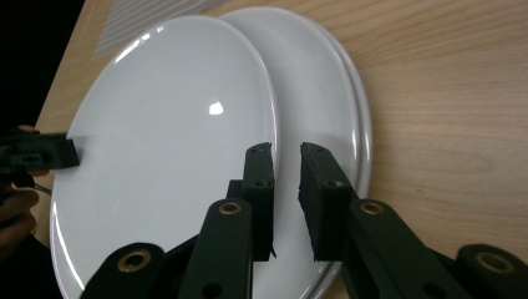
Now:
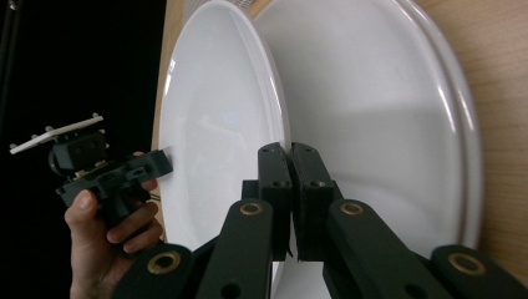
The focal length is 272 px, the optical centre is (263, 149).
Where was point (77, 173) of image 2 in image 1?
out of view
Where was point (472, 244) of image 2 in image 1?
hidden
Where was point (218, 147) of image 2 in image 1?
[138, 138]
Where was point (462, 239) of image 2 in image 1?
hidden
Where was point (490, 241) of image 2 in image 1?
hidden
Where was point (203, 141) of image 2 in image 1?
[121, 128]
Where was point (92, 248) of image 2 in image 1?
out of view
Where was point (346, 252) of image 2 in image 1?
on the gripper
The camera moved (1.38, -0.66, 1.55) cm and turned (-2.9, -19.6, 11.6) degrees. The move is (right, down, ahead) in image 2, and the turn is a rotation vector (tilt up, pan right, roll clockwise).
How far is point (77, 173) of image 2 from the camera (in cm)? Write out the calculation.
In image 1: out of view, so can't triangulate
Estimated depth ≈ 28.9 cm
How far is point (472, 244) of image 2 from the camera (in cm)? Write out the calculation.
In image 1: hidden, so can't triangulate
Estimated depth ≈ 7.6 cm
